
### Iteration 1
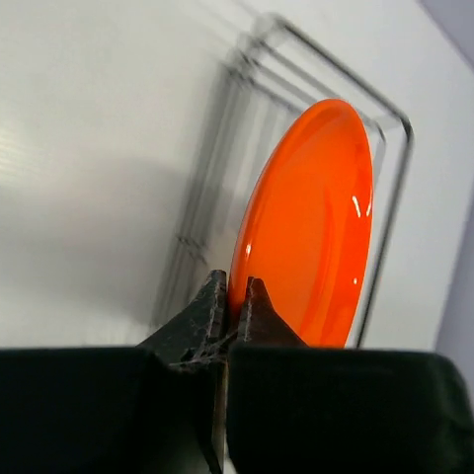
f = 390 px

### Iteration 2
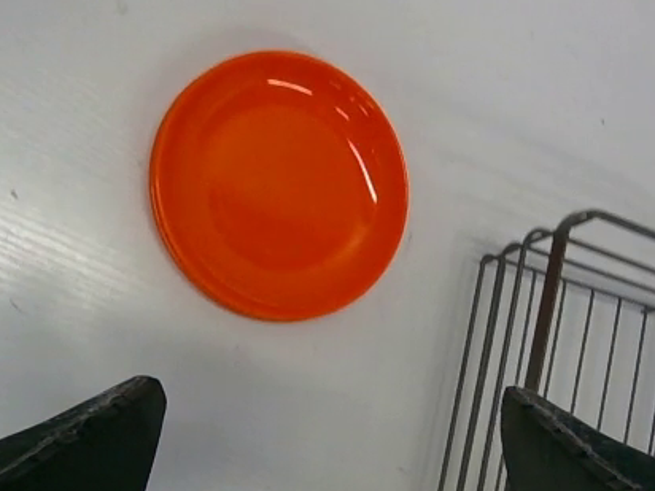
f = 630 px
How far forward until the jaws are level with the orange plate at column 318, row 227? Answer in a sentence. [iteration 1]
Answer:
The orange plate at column 318, row 227 lies ahead of the gripper tips, along the gripper axis, by 5.7 centimetres.

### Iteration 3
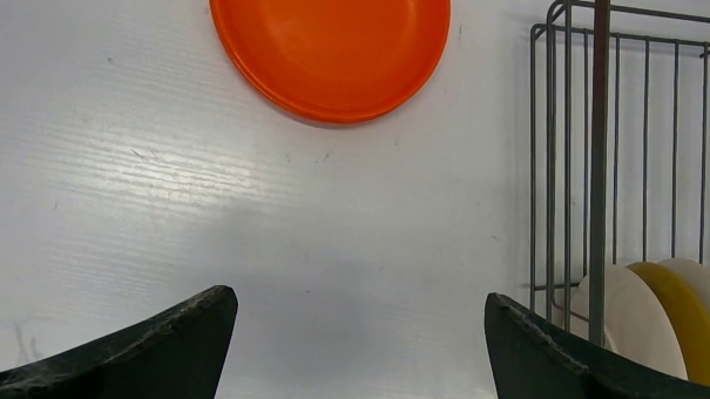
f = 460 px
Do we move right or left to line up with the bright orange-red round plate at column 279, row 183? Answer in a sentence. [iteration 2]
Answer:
To bring the tool in line with the bright orange-red round plate at column 279, row 183, nudge it left.

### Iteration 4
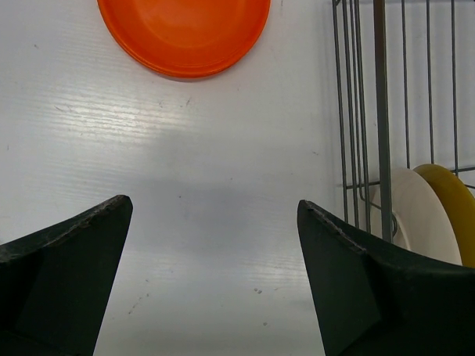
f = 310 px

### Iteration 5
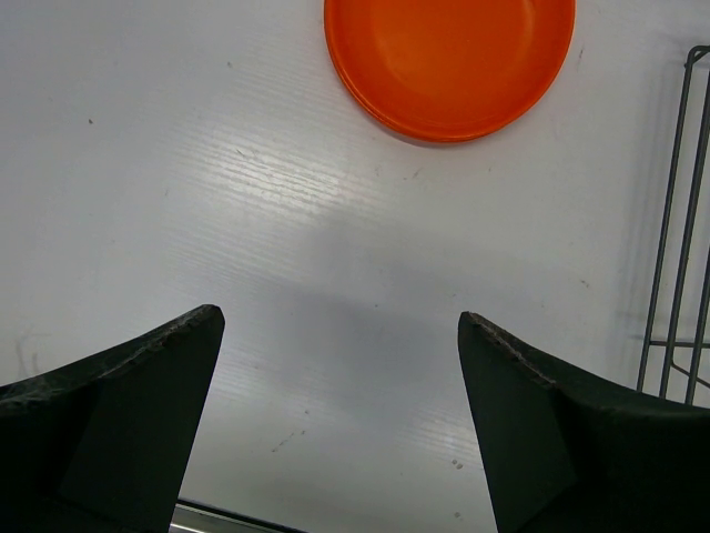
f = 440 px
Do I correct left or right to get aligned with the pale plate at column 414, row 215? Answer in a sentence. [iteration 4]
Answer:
To reach the pale plate at column 414, row 215, the hand has to go right.
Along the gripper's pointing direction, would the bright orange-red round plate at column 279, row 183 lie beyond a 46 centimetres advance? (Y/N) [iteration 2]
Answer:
N
